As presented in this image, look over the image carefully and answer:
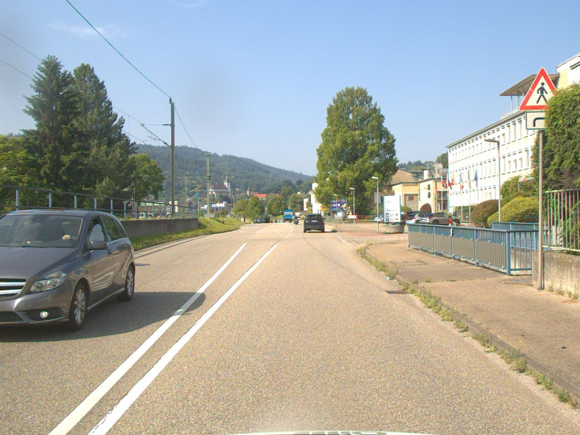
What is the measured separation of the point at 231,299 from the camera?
10.9 meters

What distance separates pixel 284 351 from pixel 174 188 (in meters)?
41.9

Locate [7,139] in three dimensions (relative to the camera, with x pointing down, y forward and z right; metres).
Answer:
(-8.06, 64.19, -30.45)

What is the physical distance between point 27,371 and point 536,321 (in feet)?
21.0

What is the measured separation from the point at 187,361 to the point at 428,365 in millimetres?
2579

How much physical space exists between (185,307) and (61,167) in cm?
5974

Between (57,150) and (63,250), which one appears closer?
(63,250)

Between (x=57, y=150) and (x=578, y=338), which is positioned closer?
(x=578, y=338)

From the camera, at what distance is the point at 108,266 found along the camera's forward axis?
9.01 metres

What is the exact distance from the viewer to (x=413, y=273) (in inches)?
585

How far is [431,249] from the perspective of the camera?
20.6 meters

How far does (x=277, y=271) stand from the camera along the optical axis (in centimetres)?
1694

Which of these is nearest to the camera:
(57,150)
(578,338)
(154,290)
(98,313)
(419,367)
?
(419,367)

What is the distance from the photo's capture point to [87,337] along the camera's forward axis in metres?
7.55

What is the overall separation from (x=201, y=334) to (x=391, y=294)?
537 cm

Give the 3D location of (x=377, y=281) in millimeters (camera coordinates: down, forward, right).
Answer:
(1510, 14424, 2171)

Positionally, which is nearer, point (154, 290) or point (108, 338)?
point (108, 338)

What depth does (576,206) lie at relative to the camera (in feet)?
32.1

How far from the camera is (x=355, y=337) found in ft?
25.3

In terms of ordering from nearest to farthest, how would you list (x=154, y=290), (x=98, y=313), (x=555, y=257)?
(x=98, y=313)
(x=555, y=257)
(x=154, y=290)

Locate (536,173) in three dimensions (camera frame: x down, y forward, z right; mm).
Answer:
(-806, 11180, 4771)

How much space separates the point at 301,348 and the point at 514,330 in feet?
9.23

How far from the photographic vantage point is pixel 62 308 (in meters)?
8.01
